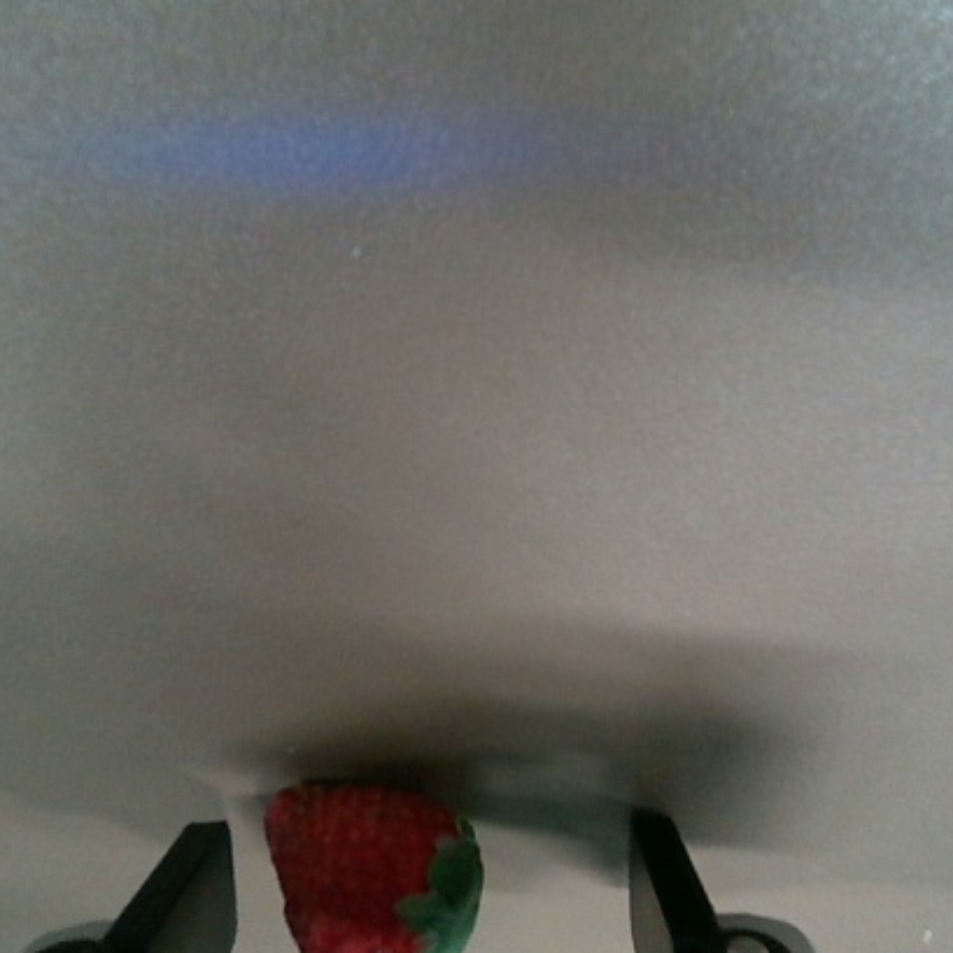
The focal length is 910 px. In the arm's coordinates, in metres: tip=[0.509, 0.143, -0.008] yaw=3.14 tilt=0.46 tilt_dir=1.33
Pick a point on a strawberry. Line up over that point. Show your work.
Strawberry: at (378, 865)
Where the gripper would land: (431, 853)
Offset right in the image ~ -0.004 m
Offset up in the image ~ 0.023 m
Image right, in the arm's axes = (cos(yaw), sin(yaw)) = (cos(3.14), sin(3.14)) = (-1.000, 0.002)
Image up, in the arm's axes = (-sin(yaw), cos(yaw)) = (-0.002, -1.000)
Move = offset right * image right + offset up * image up = -0.004 * (-1.000, 0.002) + 0.023 * (-0.002, -1.000) = (0.004, -0.023) m
Goal = tip + move = (0.509, 0.143) + (0.004, -0.023) = (0.513, 0.120) m
Length of the move = sqrt(0.004**2 + (-0.023)**2) = 0.023 m
Already lined up (within 0.02 m)? 0.023 >= 0.02, so no
